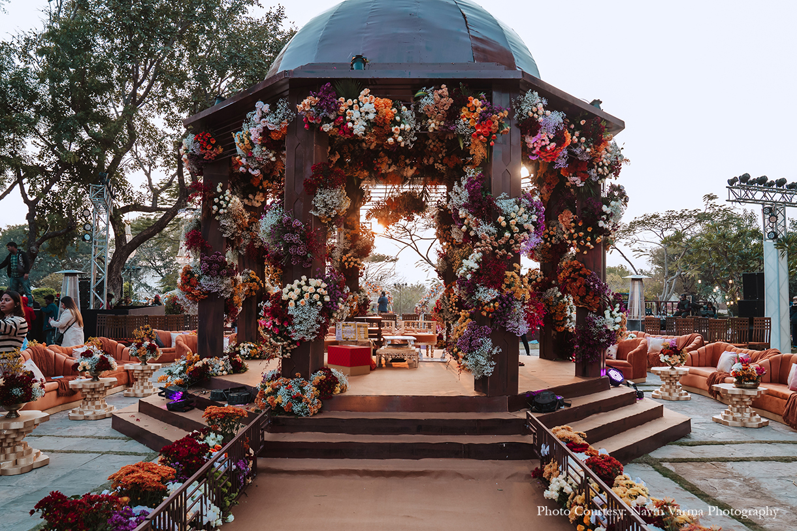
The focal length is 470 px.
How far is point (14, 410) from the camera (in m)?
6.230
